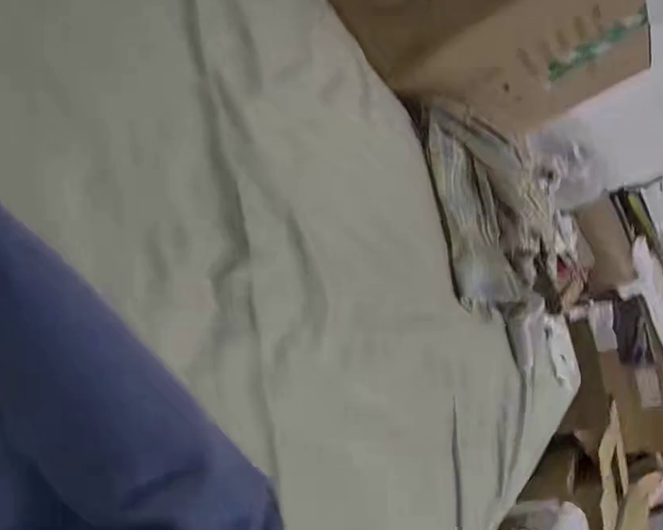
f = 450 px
The 3D distance between the spot at x=512, y=247 and the spot at x=334, y=442 comes to 49.4 cm.
A straight line from the spot at x=10, y=168 to the spot at x=216, y=171 would be 13.7 cm long.
The spot at x=466, y=439 has a depth from the camera of 41.6 cm.
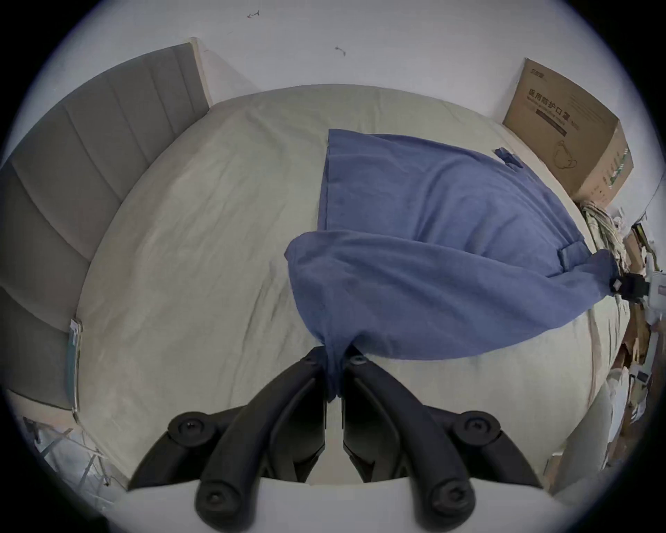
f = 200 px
The 3D distance between the spot at x=416, y=189 and the spot at x=427, y=326 comes to 18.2 cm.
A straight line from the spot at x=217, y=235 to the spot at x=307, y=192 would be 12.3 cm long.
The spot at x=427, y=326 has a depth from the camera of 14.5 cm.
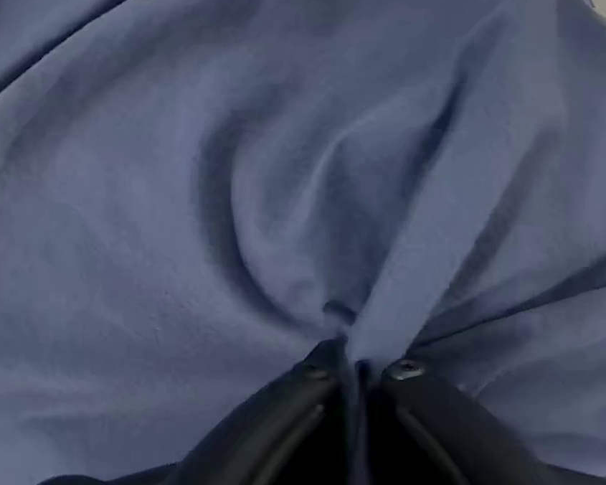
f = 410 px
The 3D distance between the spot at x=578, y=455 and the spot at x=498, y=364 comes to 6.5 cm.
A straight line from the spot at x=344, y=208 to the spot at x=102, y=261 would be 7.7 cm long.
The spot at x=344, y=208 has a depth from the camera of 11.4 cm.
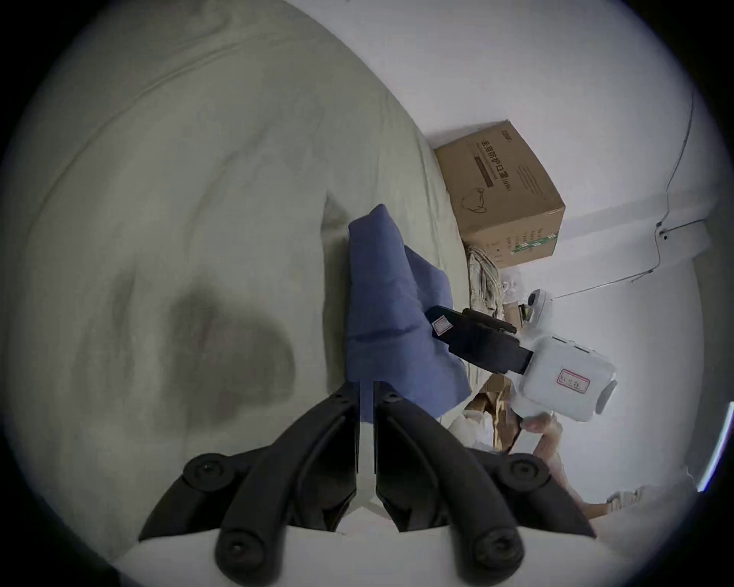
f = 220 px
The 3D distance between the spot at x=300, y=362 and the spot at x=531, y=214 comes to 96.2 cm.
A straight line from the spot at x=277, y=417 to the spot at x=375, y=287 would be 11.3 cm long.
The spot at x=375, y=287 has a depth from the camera of 16.4 cm.
